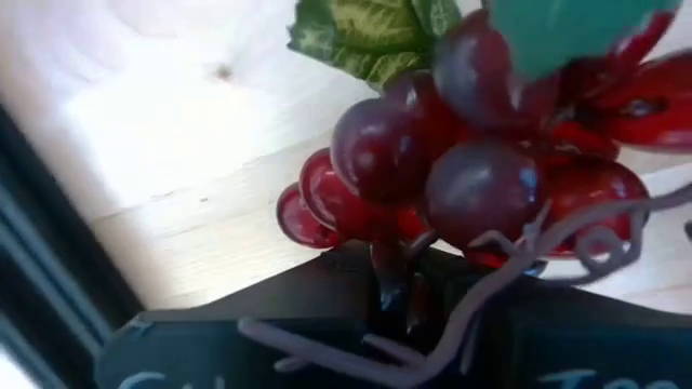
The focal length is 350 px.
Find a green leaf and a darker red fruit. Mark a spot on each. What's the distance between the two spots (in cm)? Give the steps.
Green leaf: pixel (371, 37), depth ≈ 8.1 cm
Darker red fruit: pixel (503, 103), depth ≈ 6.7 cm
Difference in the image plane ≈ 3.1 cm
Depth difference = 8.1 − 6.7 = 1.4 cm
Total distance = √(difference in the image plane² + depth difference²) = √(3.1² + 1.4²) = 3.4 cm
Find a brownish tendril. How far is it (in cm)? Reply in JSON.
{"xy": [304, 350], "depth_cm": 4.1}
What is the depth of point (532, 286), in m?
0.06
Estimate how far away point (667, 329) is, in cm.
4.1
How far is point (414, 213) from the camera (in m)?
0.09
